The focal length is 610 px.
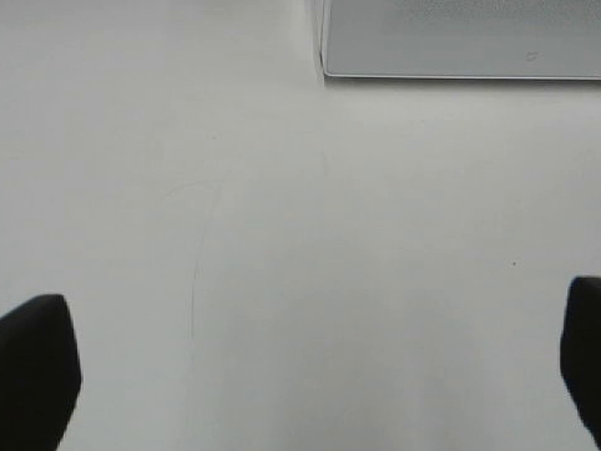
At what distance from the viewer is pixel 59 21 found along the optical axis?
581mm

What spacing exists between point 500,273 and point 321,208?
0.441 feet

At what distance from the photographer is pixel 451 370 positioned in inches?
14.94

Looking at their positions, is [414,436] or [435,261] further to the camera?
[435,261]

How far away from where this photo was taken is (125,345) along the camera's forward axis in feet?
1.254

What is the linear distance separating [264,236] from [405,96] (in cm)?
19.4

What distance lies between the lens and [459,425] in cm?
35.9

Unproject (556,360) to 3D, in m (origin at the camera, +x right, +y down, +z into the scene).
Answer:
(0.160, 0.084, 0.385)

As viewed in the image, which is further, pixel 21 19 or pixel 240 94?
pixel 21 19

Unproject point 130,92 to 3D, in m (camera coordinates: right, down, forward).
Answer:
(-0.144, -0.113, 0.524)

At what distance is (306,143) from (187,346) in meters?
0.193

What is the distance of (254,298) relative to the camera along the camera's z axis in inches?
15.95

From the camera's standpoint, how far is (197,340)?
1.267 ft

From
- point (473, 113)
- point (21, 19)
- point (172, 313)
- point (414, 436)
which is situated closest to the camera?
point (414, 436)

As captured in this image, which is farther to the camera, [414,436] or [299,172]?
[299,172]

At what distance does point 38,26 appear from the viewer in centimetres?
57.5

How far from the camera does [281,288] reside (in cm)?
41.1

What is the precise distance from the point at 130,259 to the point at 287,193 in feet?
0.397

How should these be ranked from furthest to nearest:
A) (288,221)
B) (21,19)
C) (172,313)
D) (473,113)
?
(21,19)
(473,113)
(288,221)
(172,313)

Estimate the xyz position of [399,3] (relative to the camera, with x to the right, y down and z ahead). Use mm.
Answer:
(77, -173, 468)

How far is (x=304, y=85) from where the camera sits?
539 mm

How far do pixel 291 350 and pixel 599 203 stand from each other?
0.264m

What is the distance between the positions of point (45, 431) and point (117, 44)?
50.9cm
